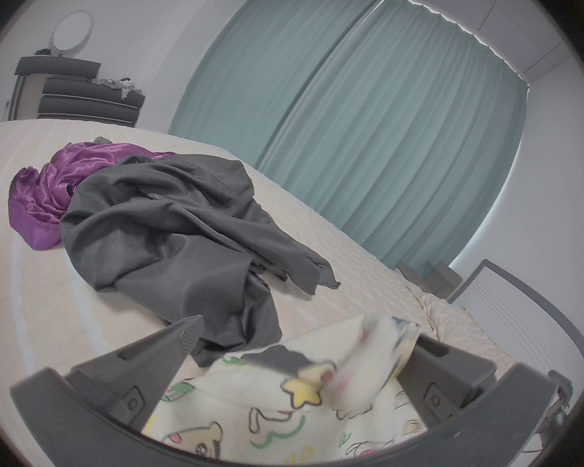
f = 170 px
the point at 183,114 further from lens than the point at 283,165
Yes
distance from camera to the point at 432,307? Use centimetres. A rough figure will do.
57
Where along the depth axis is the point at 155,138, counting from the camera? Use centimetres. A rough figure will do.
55
